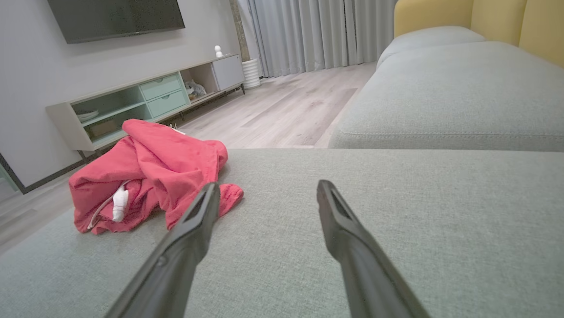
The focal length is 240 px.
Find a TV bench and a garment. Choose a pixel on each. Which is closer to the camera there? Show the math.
TV bench: at (147, 101), depth: about 196.2 cm
Garment: at (147, 174), depth: about 28.5 cm
Depths: 28.5 < 196.2
Closer to the camera: garment
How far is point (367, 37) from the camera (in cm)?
296.8
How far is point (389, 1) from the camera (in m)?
2.701
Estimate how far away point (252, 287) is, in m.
0.199
